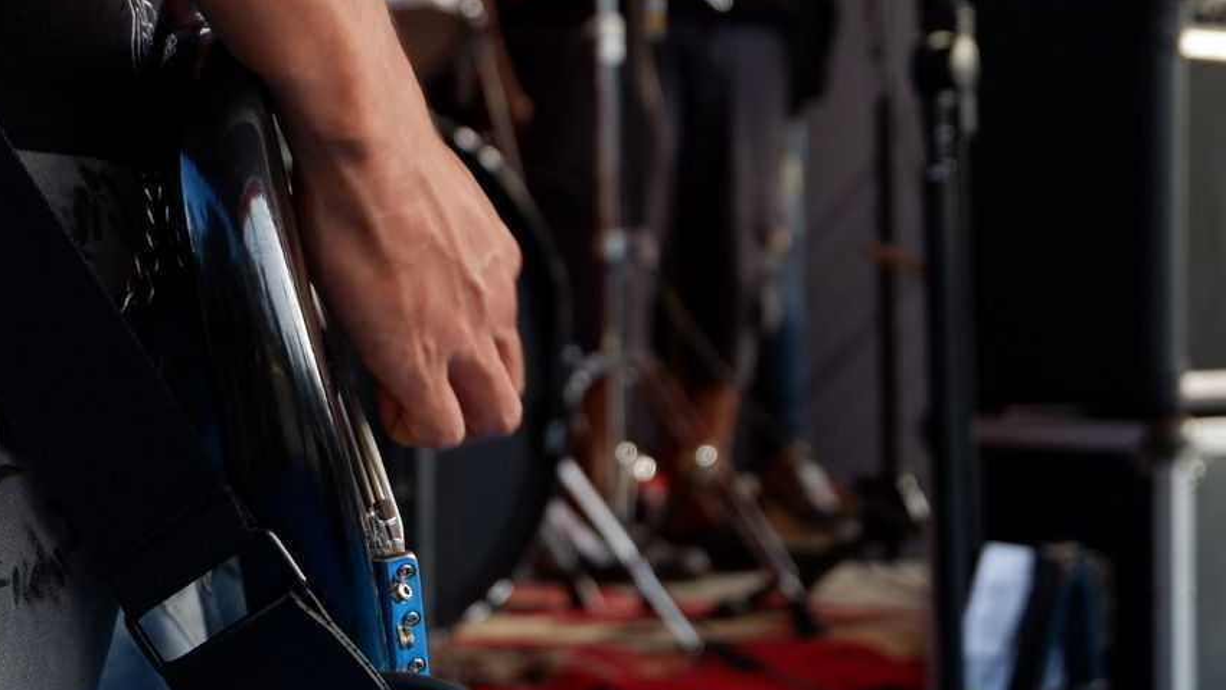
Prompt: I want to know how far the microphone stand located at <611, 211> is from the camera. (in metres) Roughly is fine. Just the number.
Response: 3.6

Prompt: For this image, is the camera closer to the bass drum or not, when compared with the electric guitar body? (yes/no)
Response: no

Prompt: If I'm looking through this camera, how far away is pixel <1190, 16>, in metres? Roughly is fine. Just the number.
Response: 2.6

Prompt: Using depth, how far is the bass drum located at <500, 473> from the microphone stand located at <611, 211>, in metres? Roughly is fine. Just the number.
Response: 0.9

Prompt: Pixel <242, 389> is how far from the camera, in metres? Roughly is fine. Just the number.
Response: 1.2

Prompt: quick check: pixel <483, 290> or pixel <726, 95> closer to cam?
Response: pixel <483, 290>

